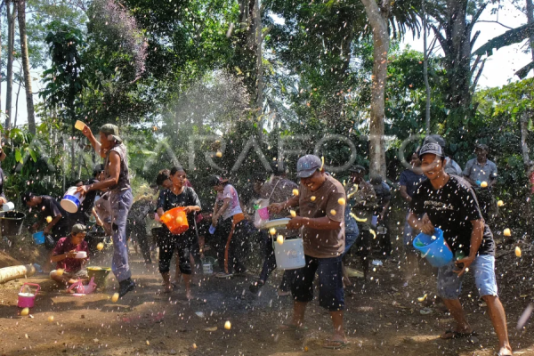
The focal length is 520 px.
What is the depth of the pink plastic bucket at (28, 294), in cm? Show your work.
Edge pixels: (32, 282), (22, 308)
Physical size ~ 29.9 cm
Size in the image = sqrt((32 - 22)**2 + (308 - 282)**2) = 28 px
Distance = focal length * physical size / size in the image = 520 * 29.9 / 28 = 555.3 cm
